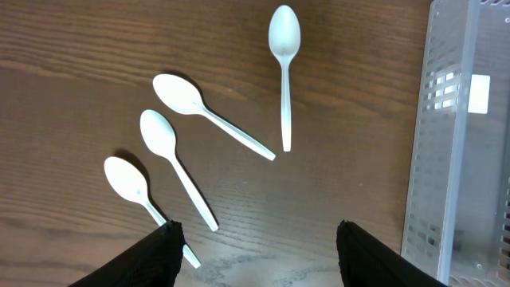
Question: How far are you from the white spoon at (284, 26)? Measure from the fingertips. (Unit: centimetres) Leave out the unit.
Answer: 26.6

